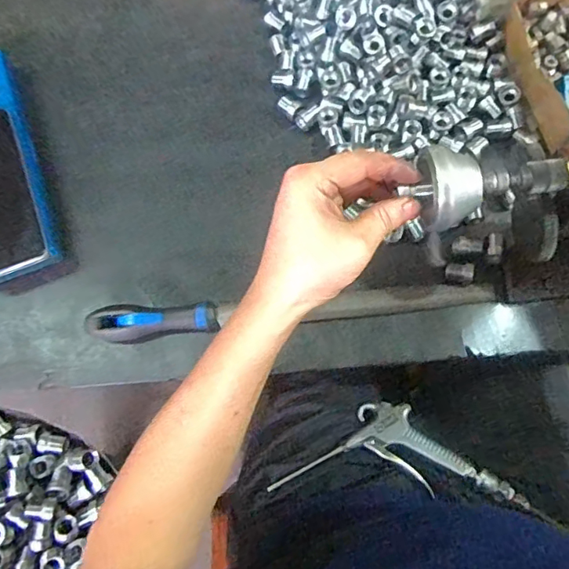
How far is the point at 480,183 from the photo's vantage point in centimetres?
31.6

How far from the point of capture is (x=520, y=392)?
1.708ft

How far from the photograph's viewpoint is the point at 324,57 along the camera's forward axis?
1.742 feet

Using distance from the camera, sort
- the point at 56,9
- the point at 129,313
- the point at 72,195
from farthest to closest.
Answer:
the point at 56,9
the point at 72,195
the point at 129,313

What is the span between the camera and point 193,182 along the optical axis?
0.520 metres

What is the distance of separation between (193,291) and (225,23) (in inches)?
12.80

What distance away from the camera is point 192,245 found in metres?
0.496

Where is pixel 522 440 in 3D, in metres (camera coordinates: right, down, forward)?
(0.233, 0.153, 0.508)

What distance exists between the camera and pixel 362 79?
53.3cm

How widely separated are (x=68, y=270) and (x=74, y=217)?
0.178 feet

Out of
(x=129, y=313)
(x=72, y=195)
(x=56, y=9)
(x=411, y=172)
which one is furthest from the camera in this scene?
(x=56, y=9)

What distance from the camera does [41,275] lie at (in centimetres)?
49.4

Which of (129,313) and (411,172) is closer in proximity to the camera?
(411,172)

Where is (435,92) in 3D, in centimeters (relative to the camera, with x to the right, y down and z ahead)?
(15.4, -19.5, 52.3)

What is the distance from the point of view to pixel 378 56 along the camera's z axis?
0.524 metres

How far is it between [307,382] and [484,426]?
0.626 feet

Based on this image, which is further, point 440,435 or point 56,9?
point 56,9

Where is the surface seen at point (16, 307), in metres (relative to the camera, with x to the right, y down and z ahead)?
(-0.251, 0.022, 0.489)

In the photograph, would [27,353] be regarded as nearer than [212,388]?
No

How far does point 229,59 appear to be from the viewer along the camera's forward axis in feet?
1.889

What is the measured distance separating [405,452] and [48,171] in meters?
0.461

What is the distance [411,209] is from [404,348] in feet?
0.584

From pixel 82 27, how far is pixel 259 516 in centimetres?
57.1
